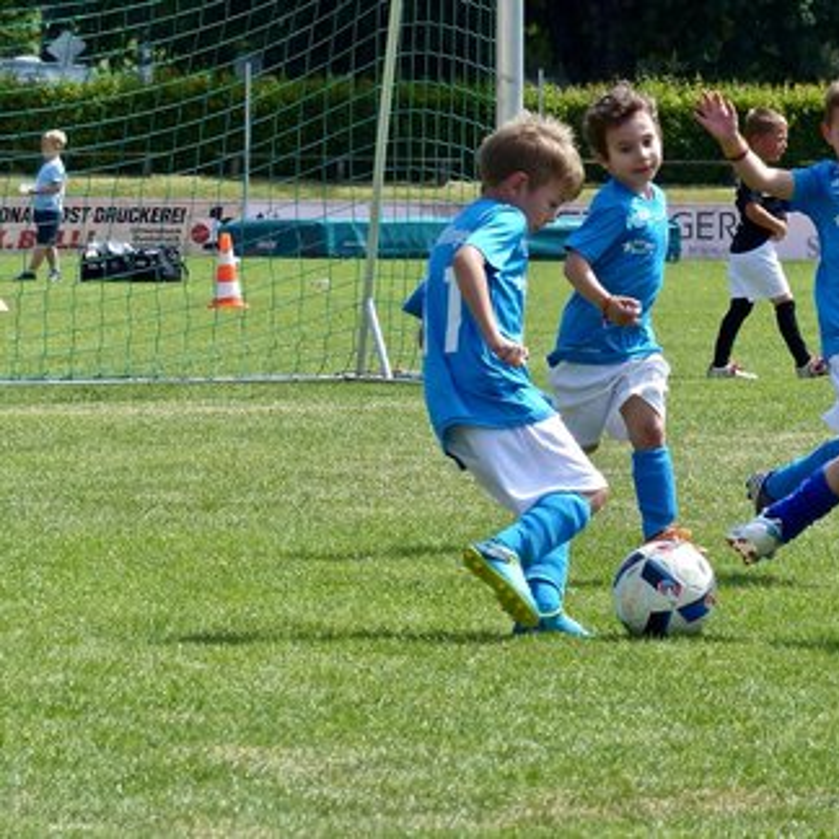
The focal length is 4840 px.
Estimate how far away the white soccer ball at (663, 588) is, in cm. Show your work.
Edges: (611, 588), (715, 588)
Actual size ≈ 29.5 cm
Size in pixels = 715 - 611 = 104 px
Distance = focal length × actual size / size in pixels = 4840 × 29.5 / 104 = 1372.9 cm
